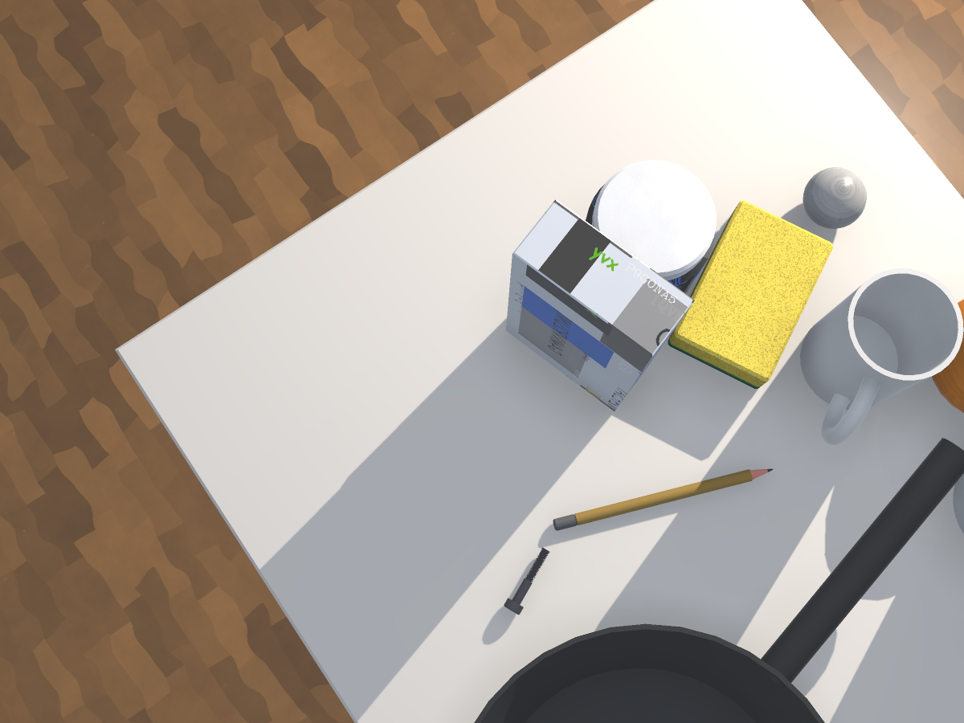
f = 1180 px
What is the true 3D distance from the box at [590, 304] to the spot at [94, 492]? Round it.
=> 122 cm.
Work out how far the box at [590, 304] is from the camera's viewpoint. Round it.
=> 59 cm.
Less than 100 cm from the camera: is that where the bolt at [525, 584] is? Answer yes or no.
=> Yes.
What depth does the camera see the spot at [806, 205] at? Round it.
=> 76 cm.
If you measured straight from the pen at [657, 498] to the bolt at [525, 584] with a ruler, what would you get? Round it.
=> 10 cm.
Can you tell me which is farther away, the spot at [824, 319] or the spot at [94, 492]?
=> The spot at [94, 492].
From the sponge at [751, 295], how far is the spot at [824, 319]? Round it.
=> 5 cm.
